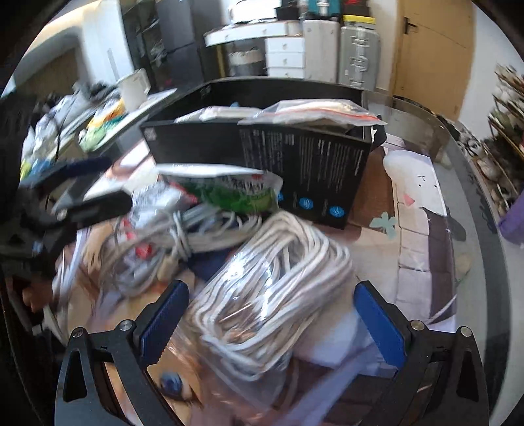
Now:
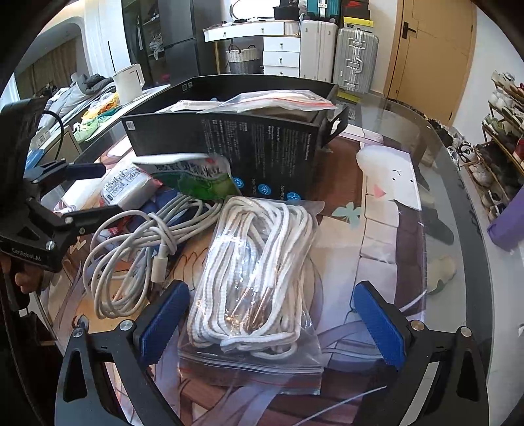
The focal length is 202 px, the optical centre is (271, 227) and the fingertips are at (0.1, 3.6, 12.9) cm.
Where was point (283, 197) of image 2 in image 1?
[326, 211]
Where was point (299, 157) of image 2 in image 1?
[348, 173]
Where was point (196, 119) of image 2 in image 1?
[233, 131]
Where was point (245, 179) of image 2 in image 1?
[285, 192]
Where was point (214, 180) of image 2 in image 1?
[256, 195]
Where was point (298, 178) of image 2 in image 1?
[344, 193]
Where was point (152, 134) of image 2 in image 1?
[177, 144]
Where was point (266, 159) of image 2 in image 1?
[312, 173]
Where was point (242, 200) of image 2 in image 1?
[288, 221]
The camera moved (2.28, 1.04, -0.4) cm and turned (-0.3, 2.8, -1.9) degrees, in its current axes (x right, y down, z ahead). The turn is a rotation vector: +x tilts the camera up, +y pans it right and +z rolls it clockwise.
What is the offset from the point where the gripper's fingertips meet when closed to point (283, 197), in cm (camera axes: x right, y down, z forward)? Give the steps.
Match in image 1: (326, 211)
Lens distortion: small
Corrected for the turn = (326, 211) rotated by (0.3, -2.8, 1.9) degrees = (316, 212)
Disparity in x = 316 − 283 = 33 px
Pixels from centre = 316 − 271 = 45 px
Depth = (focal length × move right − pixels from centre × move ahead) ÷ disparity = (202 × 2.28 − 45 × (-0.4)) ÷ 33 = (460.56 − (-18)) ÷ 33 = 478.56 ÷ 33 = 14.5 cm
Right of the camera = (x − centre x) × depth ÷ focal length = (283 − 271) × 14.5 ÷ 202 = 0.9 cm
Down from the camera = (y − centre y) × depth ÷ focal length = (197 − 227) × 14.5 ÷ 202 = -2.2 cm
From the fingertips = (right, down, depth) − fingertips = (0.9, -2.2, 14.5) − (0.1, 3.6, 12.9) = (0.8, -5.8, 1.6) cm
Would the fingertips close on that exact spot? no
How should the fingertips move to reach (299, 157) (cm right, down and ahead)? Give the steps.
Match in image 1: (348, 173)
Lens distortion: too large to triangulate
Estimated depth ≈ 10.9 cm
Right of the camera ≈ 1.6 cm
Down from the camera ≈ -3.9 cm
From the fingertips = (right, down, depth) − fingertips = (1.6, -3.9, 10.9) − (0.1, 3.6, 12.9) = (1.5, -7.5, -2.0) cm
Would the fingertips close on that exact spot? no
